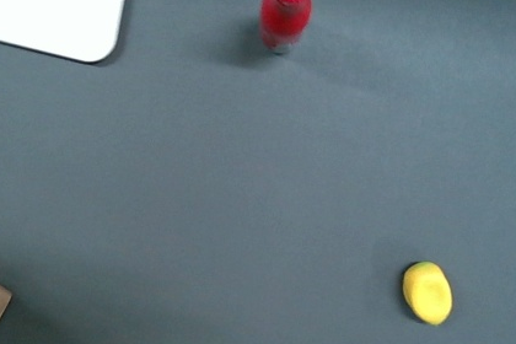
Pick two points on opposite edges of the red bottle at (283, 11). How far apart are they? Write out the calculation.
Physical span ≈ 4.9 cm
Edge pixels: (261, 11), (310, 11)
Span in the image = 310 − 261 = 49 px
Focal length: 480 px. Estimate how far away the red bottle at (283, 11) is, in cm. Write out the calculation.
Distance = focal length × physical span / span in the image = 480 × 4.9 / 49 = 48.0 cm
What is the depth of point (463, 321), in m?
0.643
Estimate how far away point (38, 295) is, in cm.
65.2
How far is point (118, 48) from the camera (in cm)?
59.1
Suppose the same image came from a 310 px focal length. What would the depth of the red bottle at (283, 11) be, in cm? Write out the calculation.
Distance = focal length × physical span / span in the image = 310 × 4.9 / 49 = 31.0 cm
